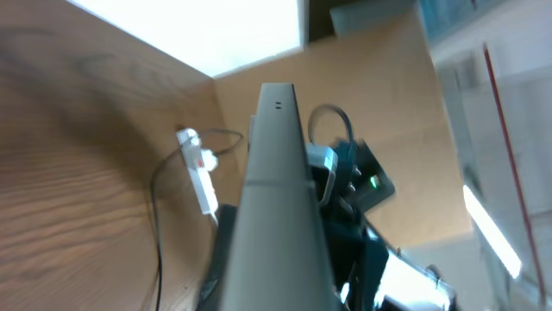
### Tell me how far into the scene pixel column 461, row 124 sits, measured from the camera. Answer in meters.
The camera is 3.143 meters from pixel column 461, row 124.

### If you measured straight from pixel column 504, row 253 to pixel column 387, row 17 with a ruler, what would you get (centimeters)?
315.2 centimeters

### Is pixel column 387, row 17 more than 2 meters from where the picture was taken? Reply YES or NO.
NO.

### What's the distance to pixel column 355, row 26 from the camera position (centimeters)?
I'd say 98.1 centimeters.

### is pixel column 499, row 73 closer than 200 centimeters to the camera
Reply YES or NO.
NO.

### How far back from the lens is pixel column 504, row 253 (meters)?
It's roughly 2.904 meters from the lens.

